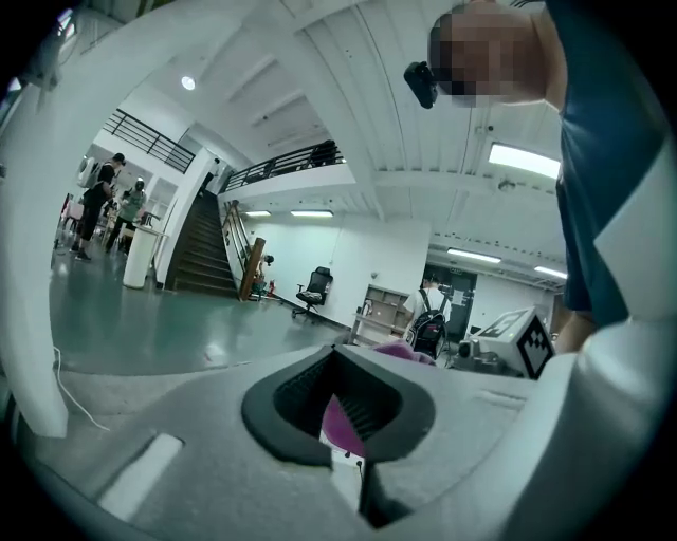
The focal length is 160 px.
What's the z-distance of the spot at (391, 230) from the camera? 3.16 m or so.
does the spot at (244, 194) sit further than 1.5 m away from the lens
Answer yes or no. yes
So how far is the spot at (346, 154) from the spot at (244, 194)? It's about 3.38 m.
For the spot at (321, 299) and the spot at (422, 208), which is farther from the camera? The spot at (321, 299) is more distant.
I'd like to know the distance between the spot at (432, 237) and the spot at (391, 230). Close to 1.17 m.
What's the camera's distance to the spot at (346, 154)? 1.72 m from the camera.
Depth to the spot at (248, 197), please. It's 3.70 m away.
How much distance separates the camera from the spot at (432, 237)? Maybe 3.44 m.
